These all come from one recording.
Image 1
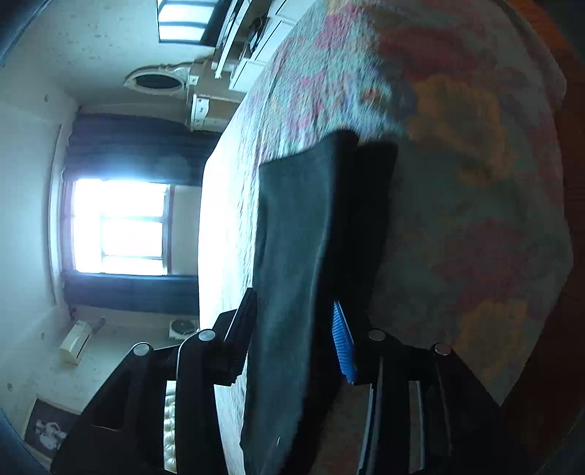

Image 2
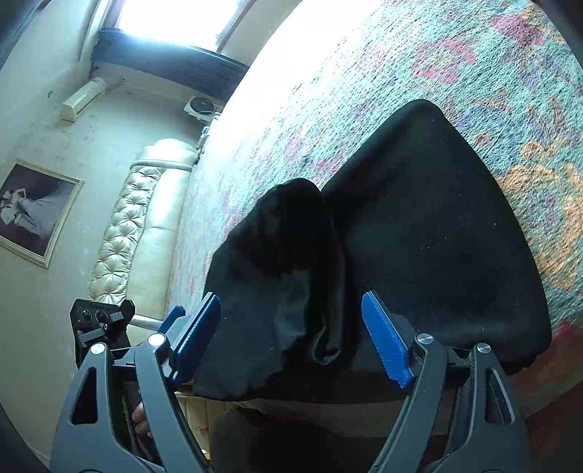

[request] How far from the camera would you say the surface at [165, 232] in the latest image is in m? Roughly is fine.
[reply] The z-distance from the camera to the surface at [165, 232] in the latest image is 1.4 metres.
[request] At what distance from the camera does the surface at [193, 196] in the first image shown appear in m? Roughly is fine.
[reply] The surface at [193, 196] in the first image shown lies at roughly 3.0 metres from the camera.
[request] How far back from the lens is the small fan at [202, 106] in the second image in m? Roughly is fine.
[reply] Judging by eye, the small fan at [202, 106] in the second image is 2.4 metres from the camera.
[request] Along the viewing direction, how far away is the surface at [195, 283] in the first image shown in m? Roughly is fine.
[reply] The surface at [195, 283] in the first image shown is at a depth of 3.1 metres.
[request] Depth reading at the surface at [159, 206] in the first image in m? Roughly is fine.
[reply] The surface at [159, 206] in the first image appears at a camera distance of 2.9 metres.
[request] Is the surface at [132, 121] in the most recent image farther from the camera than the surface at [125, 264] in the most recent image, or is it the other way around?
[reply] Between the surface at [132, 121] in the most recent image and the surface at [125, 264] in the most recent image, the more distant from the lens is the surface at [132, 121] in the most recent image.
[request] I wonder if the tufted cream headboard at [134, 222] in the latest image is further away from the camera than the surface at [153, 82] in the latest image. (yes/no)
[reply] No.
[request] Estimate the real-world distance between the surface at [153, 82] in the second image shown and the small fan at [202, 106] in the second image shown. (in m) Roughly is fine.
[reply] In the real scene, the surface at [153, 82] in the second image shown and the small fan at [202, 106] in the second image shown are separated by 1.0 metres, point to point.
